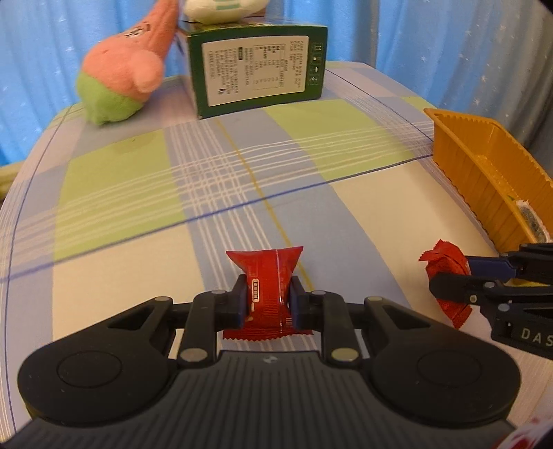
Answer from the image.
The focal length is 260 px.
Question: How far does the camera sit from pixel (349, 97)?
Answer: 404 mm from the camera.

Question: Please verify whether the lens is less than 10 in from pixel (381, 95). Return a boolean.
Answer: false

